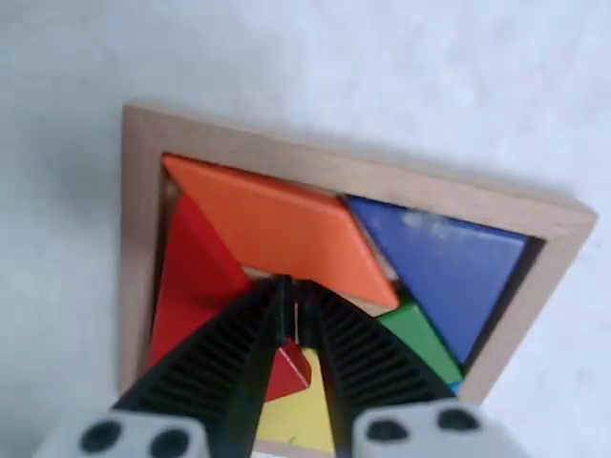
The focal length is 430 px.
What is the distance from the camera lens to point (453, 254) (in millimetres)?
113

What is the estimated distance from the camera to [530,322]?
0.393 feet

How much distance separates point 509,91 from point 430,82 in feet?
0.059

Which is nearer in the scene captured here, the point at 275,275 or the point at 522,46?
the point at 522,46

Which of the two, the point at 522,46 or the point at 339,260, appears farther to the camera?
the point at 339,260

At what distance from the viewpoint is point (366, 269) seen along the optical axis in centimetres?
11.8

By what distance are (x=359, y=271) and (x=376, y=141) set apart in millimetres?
36

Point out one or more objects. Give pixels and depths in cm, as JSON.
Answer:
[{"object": "wooden tray", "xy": [337, 168], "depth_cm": 10.3}]

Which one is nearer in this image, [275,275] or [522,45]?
[522,45]

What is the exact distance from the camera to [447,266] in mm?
115

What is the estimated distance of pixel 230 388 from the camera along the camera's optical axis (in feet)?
0.280

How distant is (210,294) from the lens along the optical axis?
123 millimetres

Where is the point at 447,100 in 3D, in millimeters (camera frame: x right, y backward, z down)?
(31, -101, -30)

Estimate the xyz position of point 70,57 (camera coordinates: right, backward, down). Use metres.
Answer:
(-0.059, -0.103, -0.041)

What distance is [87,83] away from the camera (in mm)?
106

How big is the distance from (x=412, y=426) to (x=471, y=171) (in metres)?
0.065

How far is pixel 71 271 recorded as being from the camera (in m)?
0.135

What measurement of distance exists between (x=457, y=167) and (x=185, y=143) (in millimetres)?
68
